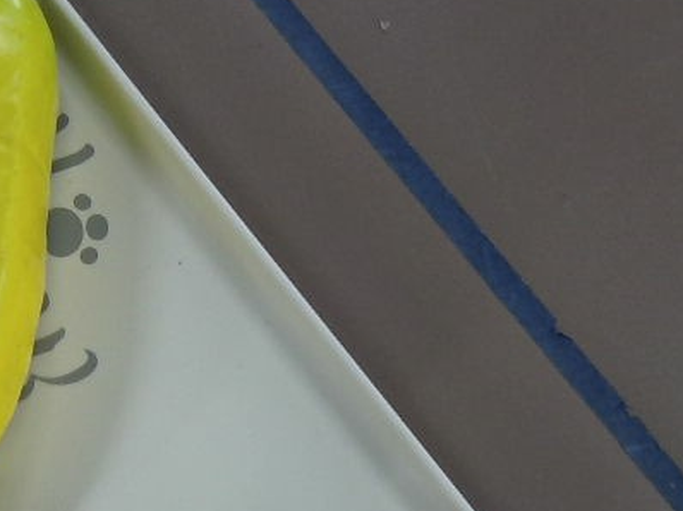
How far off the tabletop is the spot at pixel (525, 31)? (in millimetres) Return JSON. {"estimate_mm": 0}
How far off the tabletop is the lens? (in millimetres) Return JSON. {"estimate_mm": 224}
